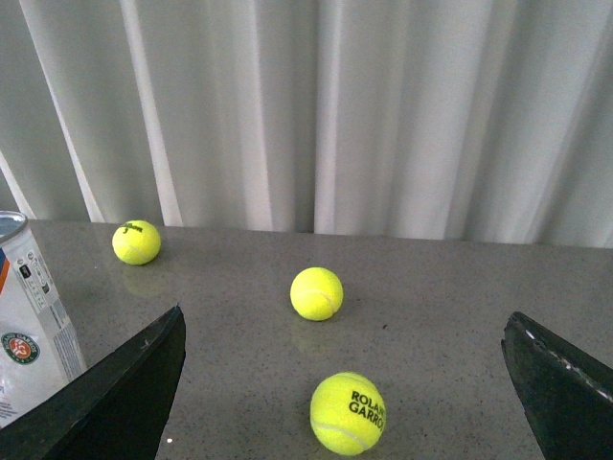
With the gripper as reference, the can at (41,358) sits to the left.
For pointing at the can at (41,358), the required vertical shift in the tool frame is down.
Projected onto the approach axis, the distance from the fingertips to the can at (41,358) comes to 13 cm.
